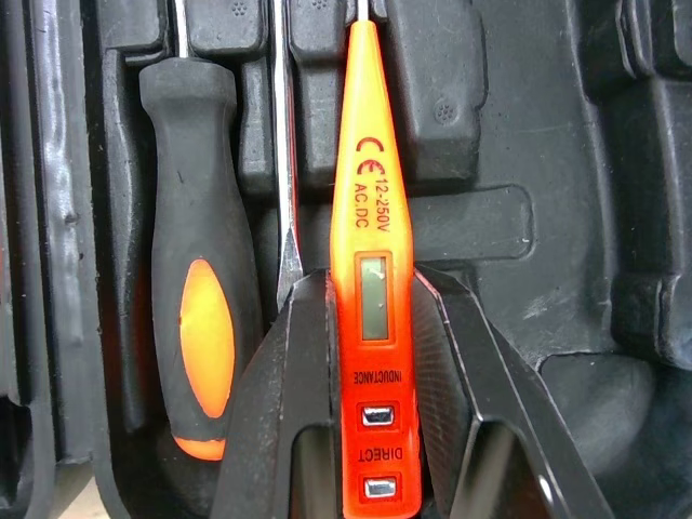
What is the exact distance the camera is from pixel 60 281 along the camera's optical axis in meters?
0.09

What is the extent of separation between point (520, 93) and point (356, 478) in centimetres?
9.8

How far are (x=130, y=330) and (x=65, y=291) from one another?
0.02m

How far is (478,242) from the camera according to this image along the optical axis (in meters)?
0.11

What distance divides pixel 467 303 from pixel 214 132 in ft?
0.21

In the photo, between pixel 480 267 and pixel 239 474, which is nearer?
pixel 239 474

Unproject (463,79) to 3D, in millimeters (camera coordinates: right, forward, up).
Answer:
(25, 93, 39)

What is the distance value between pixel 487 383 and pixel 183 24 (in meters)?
0.10

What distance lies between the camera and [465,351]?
0.07 m

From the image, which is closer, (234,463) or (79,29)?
(234,463)

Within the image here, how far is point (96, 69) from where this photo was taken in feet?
0.31

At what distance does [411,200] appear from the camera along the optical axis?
105 millimetres

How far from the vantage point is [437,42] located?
0.299ft

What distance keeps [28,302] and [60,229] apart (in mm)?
18

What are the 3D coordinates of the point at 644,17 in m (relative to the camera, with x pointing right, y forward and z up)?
(0.063, 0.089, 0.051)

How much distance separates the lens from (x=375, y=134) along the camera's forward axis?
93 mm

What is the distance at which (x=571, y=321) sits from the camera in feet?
0.35

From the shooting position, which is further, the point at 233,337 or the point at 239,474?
the point at 233,337

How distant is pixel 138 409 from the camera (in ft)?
0.32

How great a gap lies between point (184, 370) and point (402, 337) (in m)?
0.05

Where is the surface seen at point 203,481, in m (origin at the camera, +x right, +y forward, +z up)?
(-0.034, 0.101, -0.054)
